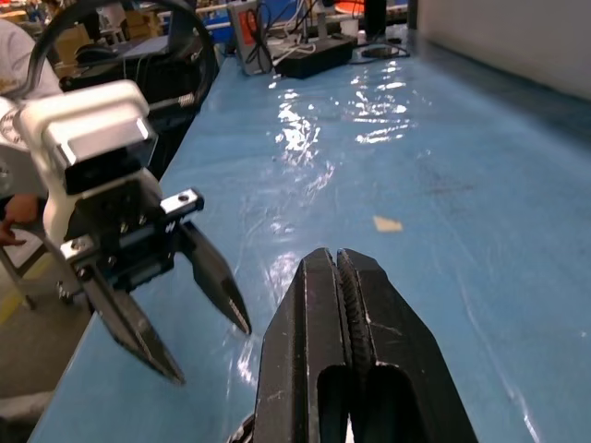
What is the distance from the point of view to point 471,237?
0.338 m

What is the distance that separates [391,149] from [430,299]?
10.95 inches

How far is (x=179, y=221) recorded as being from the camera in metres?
0.213

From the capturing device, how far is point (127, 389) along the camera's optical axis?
0.254m

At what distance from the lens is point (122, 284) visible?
0.196 meters

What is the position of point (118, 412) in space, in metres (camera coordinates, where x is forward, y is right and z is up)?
(0.242, -0.114, -0.124)

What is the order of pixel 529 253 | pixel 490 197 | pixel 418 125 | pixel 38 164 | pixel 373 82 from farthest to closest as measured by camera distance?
pixel 373 82
pixel 418 125
pixel 490 197
pixel 529 253
pixel 38 164

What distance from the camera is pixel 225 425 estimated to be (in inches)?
8.90

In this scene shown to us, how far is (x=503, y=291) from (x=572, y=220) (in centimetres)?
13.3

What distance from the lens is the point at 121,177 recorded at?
7.12 inches

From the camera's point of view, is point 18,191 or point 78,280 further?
point 18,191

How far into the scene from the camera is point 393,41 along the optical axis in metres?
1.099

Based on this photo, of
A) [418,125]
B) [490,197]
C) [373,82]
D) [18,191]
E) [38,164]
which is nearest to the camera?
[38,164]

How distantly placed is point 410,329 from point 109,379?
10.39 inches

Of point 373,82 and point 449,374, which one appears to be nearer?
point 449,374

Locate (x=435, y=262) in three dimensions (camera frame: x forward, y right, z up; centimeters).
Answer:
(31.7, 12.6, -3.3)

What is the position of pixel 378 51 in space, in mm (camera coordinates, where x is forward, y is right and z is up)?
(1016, 247, 485)

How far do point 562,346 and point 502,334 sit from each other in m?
0.035

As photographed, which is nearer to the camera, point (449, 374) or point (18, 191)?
point (449, 374)

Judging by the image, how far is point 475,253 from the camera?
32.1cm

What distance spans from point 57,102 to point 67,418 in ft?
0.688

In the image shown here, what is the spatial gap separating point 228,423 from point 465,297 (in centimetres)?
19.4

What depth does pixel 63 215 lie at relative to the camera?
0.183 m
